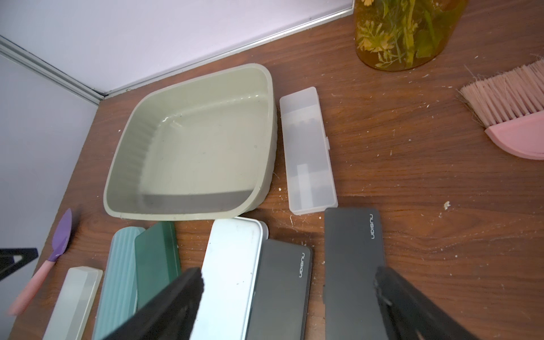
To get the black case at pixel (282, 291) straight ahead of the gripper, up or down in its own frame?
Down

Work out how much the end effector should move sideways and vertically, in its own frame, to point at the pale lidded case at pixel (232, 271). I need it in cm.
Left by 6.5 centimeters, down by 15.1 centimeters

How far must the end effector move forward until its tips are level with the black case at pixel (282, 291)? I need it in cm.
9.0 centimeters

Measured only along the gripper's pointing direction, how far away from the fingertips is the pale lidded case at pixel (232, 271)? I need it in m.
0.119 meters

